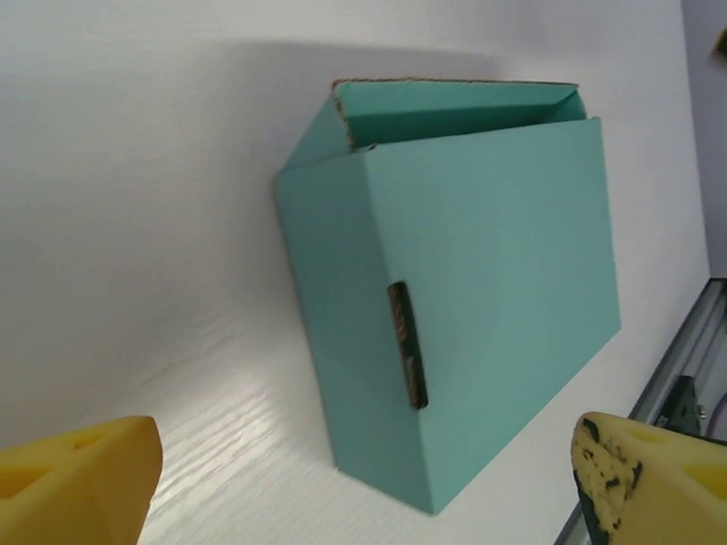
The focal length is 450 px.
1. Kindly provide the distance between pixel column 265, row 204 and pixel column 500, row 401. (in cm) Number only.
9.5
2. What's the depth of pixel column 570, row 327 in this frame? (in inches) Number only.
6.8
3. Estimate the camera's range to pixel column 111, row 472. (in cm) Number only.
7.9
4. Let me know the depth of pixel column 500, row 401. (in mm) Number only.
140
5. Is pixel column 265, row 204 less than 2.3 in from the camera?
no
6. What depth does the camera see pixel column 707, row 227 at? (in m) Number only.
0.527
